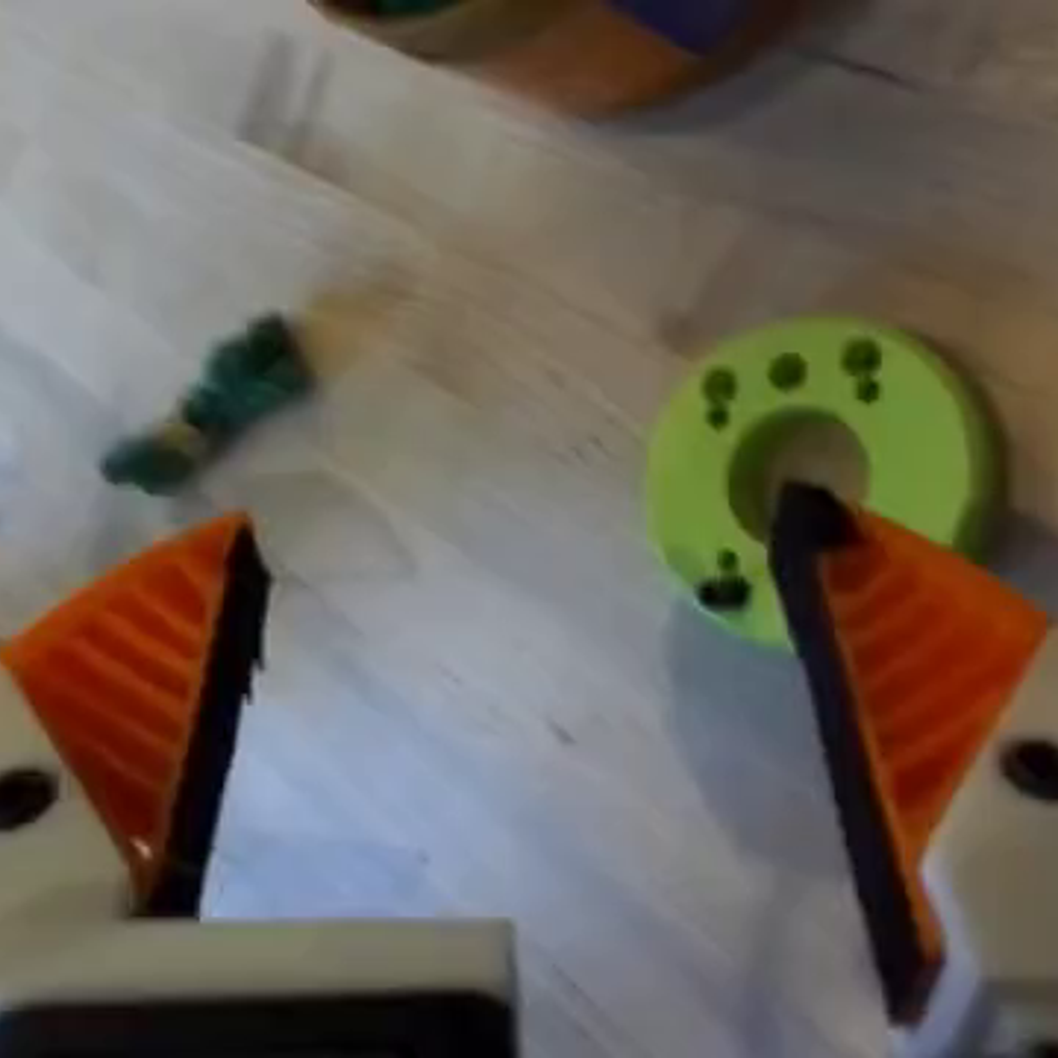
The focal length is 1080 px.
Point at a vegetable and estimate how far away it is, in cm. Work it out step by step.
Pixel: (216, 404)
Edges: (111, 481), (298, 344)
Apparent size = sqrt((298 - 111)^2 + (481 - 344)^2) = 232 px
True size ≈ 9.9 cm
Depth = focal length * true size / apparent size = 1080 * 9.9 / 232 = 46.1 cm
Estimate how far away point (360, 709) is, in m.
0.387
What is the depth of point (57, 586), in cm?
50.6
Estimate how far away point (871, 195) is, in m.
0.307
